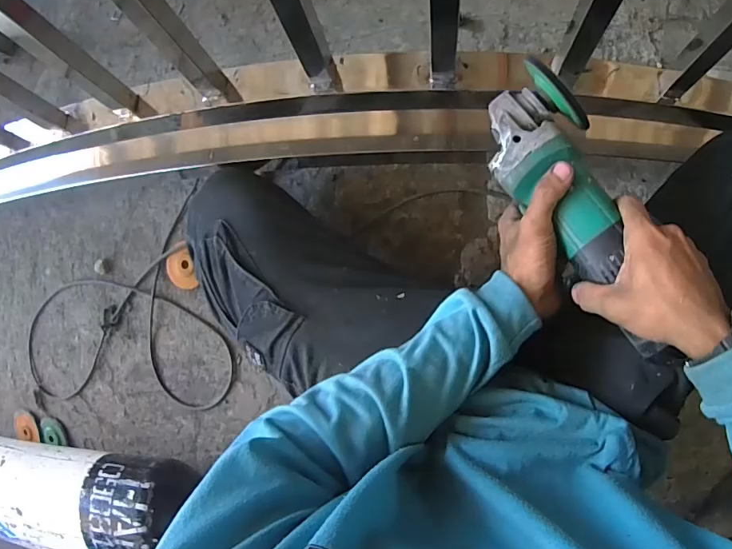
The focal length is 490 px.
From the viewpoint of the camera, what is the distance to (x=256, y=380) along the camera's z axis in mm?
818

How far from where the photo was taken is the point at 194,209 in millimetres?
633

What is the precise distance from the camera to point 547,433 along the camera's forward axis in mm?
392

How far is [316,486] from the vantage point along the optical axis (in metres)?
0.33

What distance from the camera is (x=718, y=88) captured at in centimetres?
59.9

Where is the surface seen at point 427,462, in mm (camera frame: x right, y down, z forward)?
(48, 159, 395)

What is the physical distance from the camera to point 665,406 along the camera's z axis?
1.324 ft

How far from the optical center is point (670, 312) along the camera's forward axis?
298 mm

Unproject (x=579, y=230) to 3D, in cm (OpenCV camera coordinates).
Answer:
(17.1, -3.7, 37.1)

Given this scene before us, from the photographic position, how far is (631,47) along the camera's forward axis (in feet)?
2.32

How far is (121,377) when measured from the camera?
0.85 m

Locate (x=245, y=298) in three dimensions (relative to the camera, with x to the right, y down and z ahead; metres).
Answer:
(-0.135, 0.025, 0.539)

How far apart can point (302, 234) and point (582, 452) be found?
0.38m

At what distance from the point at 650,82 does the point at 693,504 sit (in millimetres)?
742
